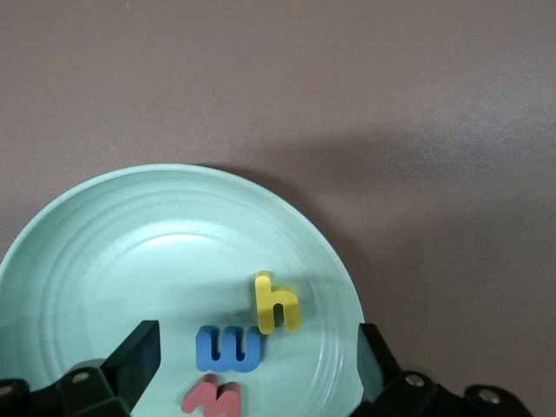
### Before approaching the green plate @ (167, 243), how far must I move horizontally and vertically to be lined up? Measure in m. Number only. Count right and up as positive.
-0.055, 0.042

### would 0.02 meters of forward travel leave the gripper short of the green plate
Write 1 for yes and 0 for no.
1

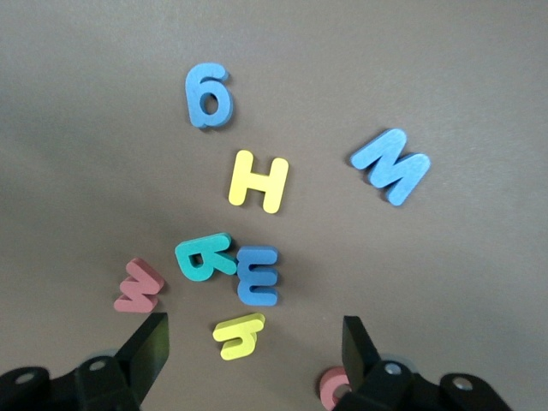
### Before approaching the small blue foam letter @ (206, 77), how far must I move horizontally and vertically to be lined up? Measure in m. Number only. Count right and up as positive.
-0.028, 0.132

